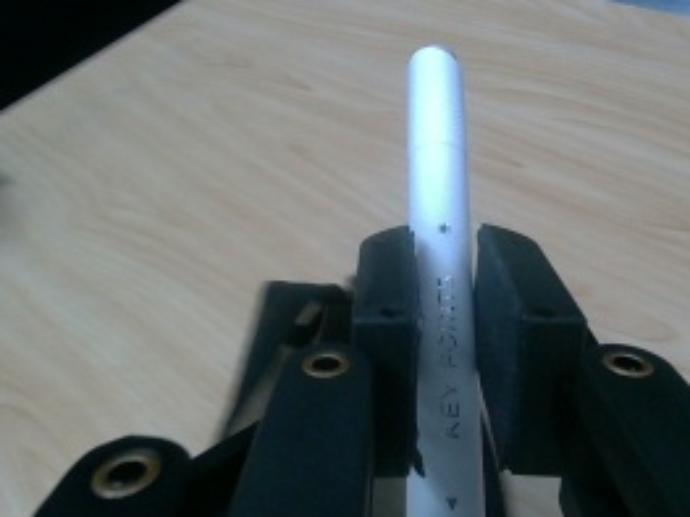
checking depth order, pixel [247, 292] or the white pen at pixel [442, 263] nearer the camera?

the white pen at pixel [442, 263]

depth from camera for pixel [562, 436]

76 mm

Is pixel [177, 216] or is pixel [268, 337] the farther one from the camera?

pixel [177, 216]

So how far away from us is pixel [507, 93] in this picture?

374 mm

Looking at this photo, is pixel [523, 145] or pixel [148, 124] farther from where the picture was taken?

pixel [148, 124]

